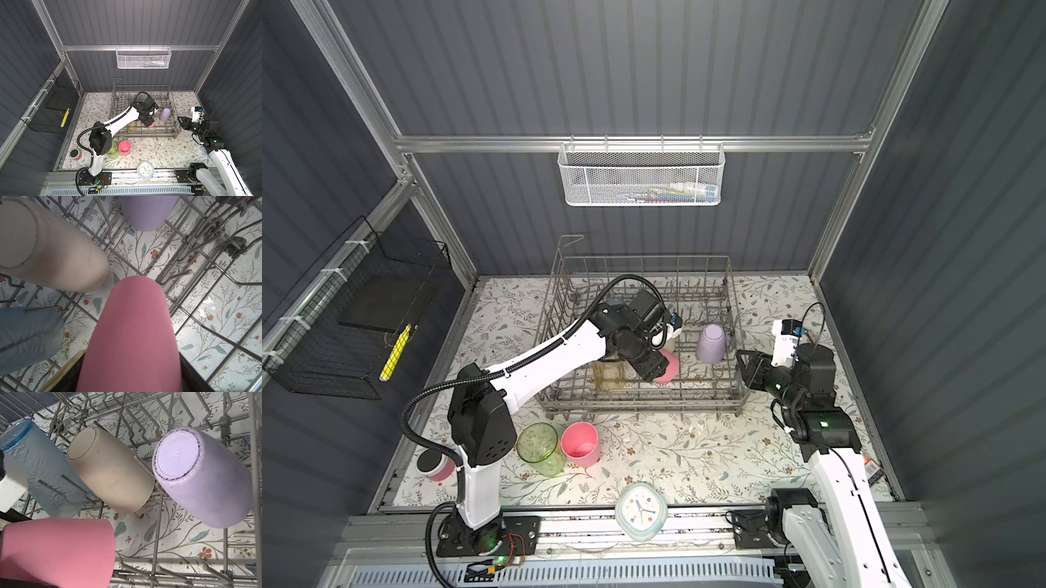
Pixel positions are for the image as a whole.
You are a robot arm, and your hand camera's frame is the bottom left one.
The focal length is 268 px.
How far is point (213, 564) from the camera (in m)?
0.321
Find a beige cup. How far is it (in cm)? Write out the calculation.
Pixel: (110, 473)
Endpoints: (76, 435), (145, 504)
Span in the image = sqrt((145 - 76)**2 + (504 - 435)**2) = 98 px
Real span ~ 12.0 cm
Depth = focal length * real span / span in the image = 268 * 12.0 / 98 = 32.8 cm
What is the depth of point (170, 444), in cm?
23.9
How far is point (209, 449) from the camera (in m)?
0.221
